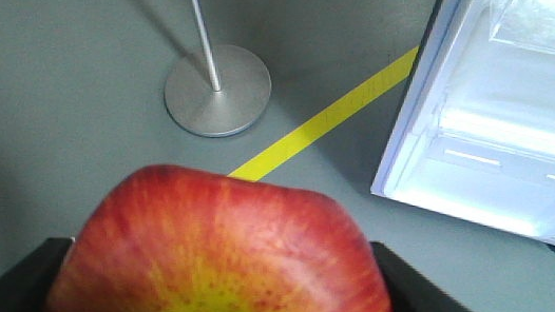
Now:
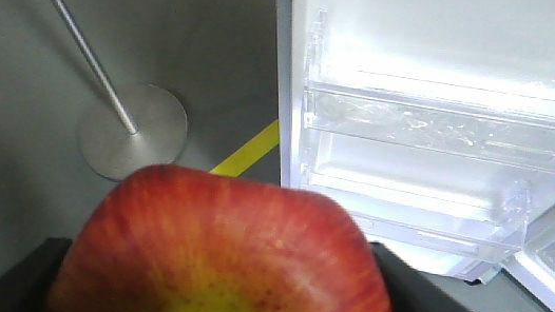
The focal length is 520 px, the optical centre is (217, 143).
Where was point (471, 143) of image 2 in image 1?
out of view
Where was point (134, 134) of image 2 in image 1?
[218, 91]
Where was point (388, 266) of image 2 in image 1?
on the gripper
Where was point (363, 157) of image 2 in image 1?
[503, 95]
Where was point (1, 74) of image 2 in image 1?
[86, 30]
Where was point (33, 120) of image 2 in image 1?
[118, 75]
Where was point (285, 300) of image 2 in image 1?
moved
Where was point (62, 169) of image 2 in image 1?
[148, 121]
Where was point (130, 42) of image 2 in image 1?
[212, 5]
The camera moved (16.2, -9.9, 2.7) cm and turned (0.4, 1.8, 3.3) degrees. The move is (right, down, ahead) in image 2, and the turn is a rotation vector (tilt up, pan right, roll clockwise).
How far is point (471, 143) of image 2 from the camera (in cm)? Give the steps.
Same point in image 1: out of view, so can't triangulate
Estimated depth ~ 46.4 cm
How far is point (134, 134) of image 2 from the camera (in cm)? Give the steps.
Same point in image 1: (218, 91)
Lens distortion: small
Corrected for the turn = (218, 91) rotated by (-0.4, -1.8, -3.3) degrees = (199, 95)
Shift in x = 199 - 134 = 65 px
Pixels from centre = 199 - 217 = -18 px
Depth = (focal length * move right - pixels from centre * move ahead) / shift = (520 * 16.2 - (-18) * 2.7) / 65 = (8424 - (-48.6)) / 65 = 8472.6 / 65 = 130.3 cm
